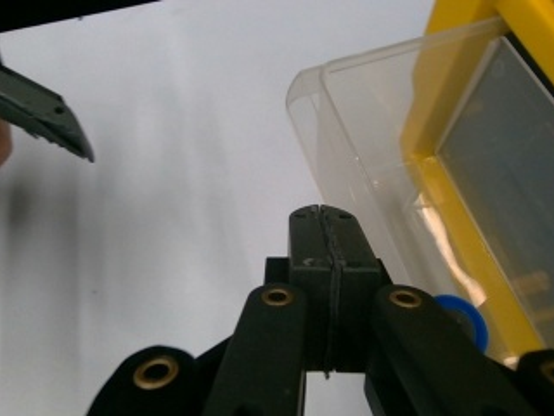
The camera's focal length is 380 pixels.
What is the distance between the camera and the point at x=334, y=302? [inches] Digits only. 3.0
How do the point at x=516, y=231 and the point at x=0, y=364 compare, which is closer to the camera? point at x=516, y=231
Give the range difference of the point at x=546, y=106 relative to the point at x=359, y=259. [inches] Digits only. 1.6
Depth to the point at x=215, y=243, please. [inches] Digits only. 8.3
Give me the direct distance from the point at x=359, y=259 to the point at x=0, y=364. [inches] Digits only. 8.0
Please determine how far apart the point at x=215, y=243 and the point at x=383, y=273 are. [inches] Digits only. 5.6
